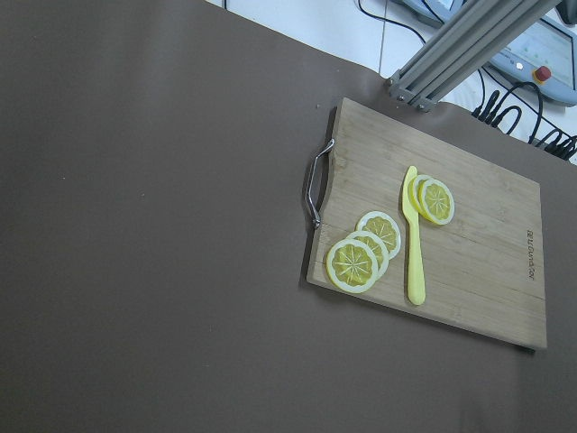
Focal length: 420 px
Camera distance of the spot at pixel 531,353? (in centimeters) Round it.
54 cm.
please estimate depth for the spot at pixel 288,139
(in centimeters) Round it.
50 cm.
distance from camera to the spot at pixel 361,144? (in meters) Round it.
0.52 m.
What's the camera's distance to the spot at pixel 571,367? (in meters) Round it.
0.55 m.
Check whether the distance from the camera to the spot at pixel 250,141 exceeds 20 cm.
Yes.
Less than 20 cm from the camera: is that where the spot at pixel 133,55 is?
No.
